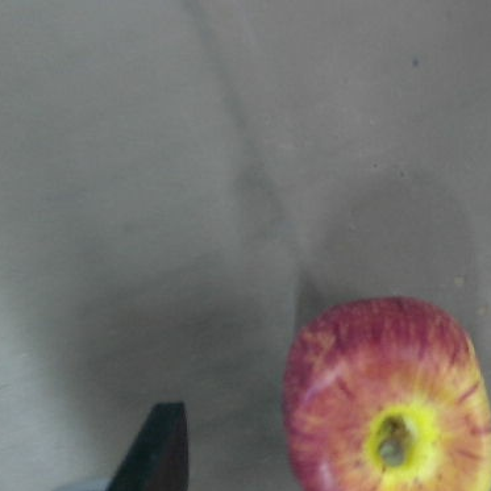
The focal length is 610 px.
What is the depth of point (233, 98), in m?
0.230
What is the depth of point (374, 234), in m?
0.238
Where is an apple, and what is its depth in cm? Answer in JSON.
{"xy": [390, 424], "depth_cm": 18.3}
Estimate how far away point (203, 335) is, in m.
0.239
